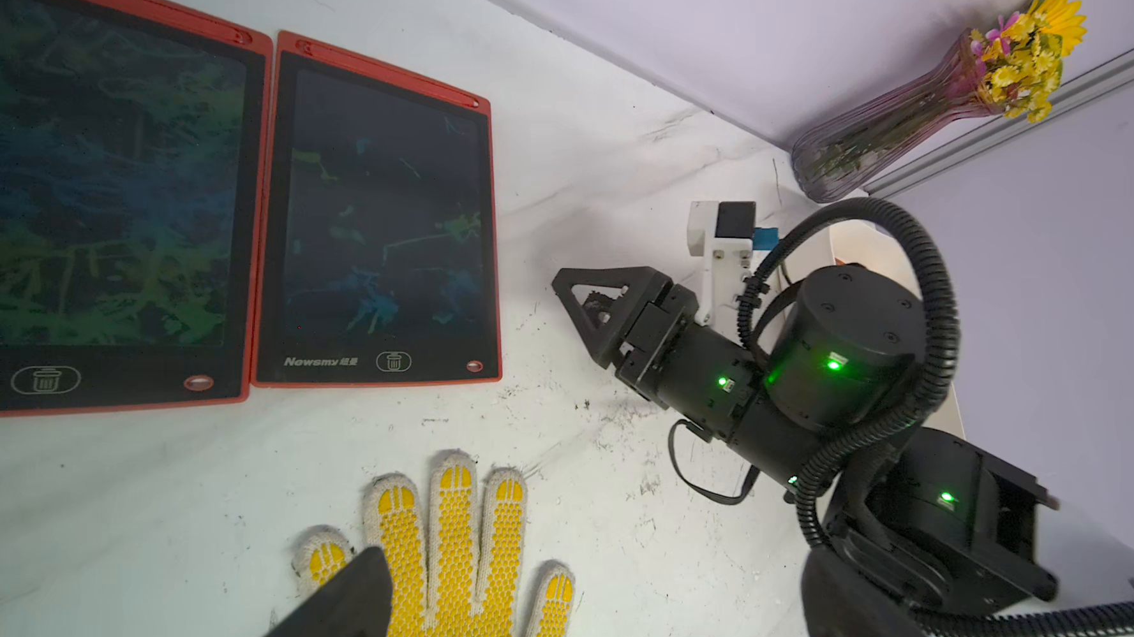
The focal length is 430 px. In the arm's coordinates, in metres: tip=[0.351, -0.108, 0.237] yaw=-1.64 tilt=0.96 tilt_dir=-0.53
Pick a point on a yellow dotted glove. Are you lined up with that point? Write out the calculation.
Yellow dotted glove: at (457, 581)
Going straight down, the gripper lands at: (420, 526)
Offset right in the picture ≈ 0.026 m
Offset up in the picture ≈ -0.030 m
Picture right, in the arm's axes = (cos(yaw), sin(yaw)) = (cos(-1.64), sin(-1.64)) = (-0.069, -0.998)
Picture up, in the arm's axes = (-sin(yaw), cos(yaw)) = (0.998, -0.069)
Move = offset right × picture right + offset up × picture up = 0.026 × (-0.069, -0.998) + (-0.030) × (0.998, -0.069) = (-0.032, -0.024) m
New position = tip + move = (0.351, -0.108) + (-0.032, -0.024) = (0.319, -0.132) m
Length of the move = √((-0.032)² + (-0.024)²) = 0.040 m
Lined up (within 0.02 m)? 0.040 ≥ 0.02, so no
